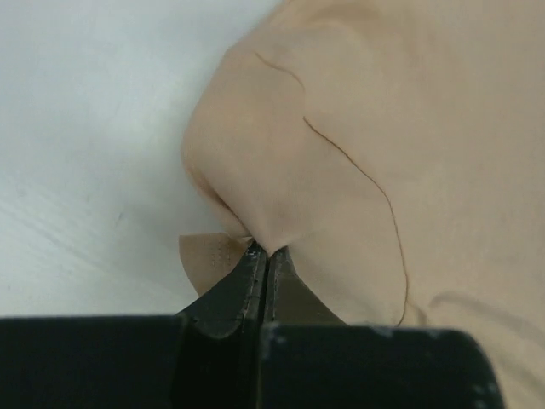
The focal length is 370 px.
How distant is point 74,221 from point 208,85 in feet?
0.42

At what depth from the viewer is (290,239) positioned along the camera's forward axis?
0.858 ft

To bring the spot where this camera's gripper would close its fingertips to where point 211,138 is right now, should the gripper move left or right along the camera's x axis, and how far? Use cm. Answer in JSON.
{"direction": "left", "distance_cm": 4.0}

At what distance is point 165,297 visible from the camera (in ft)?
0.89

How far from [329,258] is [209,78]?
154 mm

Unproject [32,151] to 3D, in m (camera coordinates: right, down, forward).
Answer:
(-0.150, -0.033, 0.234)

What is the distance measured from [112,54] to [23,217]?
11.9 cm

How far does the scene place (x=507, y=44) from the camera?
28.9cm

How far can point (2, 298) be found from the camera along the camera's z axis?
9.45 inches

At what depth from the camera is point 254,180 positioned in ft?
0.83

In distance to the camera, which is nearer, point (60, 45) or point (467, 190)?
point (60, 45)

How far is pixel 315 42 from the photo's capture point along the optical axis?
25.9cm

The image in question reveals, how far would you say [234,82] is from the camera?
0.26 meters

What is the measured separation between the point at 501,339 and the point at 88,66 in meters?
0.38

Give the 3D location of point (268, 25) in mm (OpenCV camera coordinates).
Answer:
(-2, -126, 259)

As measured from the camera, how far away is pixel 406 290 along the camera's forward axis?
28.7 cm

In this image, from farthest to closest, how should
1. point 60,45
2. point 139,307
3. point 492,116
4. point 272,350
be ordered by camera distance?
point 492,116 → point 139,307 → point 60,45 → point 272,350

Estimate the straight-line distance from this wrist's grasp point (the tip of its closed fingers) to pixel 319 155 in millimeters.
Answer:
133

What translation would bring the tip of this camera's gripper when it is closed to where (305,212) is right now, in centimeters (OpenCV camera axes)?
(2.4, -1.3, 11.6)

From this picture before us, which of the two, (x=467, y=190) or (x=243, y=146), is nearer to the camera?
(x=243, y=146)

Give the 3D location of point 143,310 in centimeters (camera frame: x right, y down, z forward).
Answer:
(-9.3, 7.6, 26.7)

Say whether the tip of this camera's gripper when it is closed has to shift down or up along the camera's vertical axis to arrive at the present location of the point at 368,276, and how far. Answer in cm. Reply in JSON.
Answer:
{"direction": "down", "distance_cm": 3.6}

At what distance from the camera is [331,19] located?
261mm

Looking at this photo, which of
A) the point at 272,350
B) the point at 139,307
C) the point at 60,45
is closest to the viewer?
the point at 272,350

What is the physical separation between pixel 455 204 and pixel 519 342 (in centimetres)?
14.0

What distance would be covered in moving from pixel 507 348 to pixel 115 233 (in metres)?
0.33

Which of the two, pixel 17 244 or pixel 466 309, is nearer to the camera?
pixel 17 244
